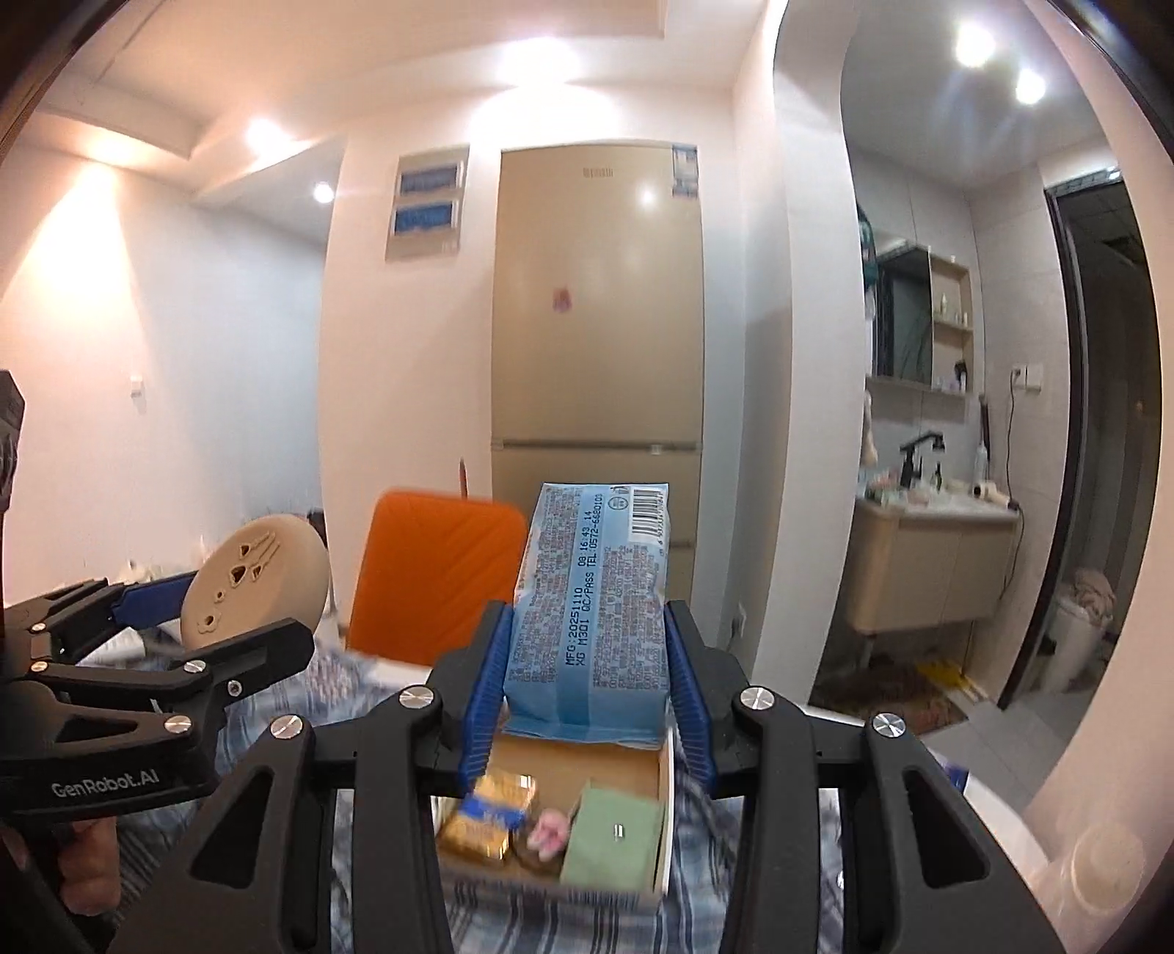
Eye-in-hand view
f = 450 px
Hey, could you tell me where the light blue tissue pack sits relative to the gripper camera? Give me x, y, z in metres, with the axes defined as x right, y up, z backward.
(0.002, -0.027, -0.110)
Provide the 3D position vector of the green wallet in the camera's frame, axes x right, y up, z backward, in metres.
(0.019, -0.255, -0.260)
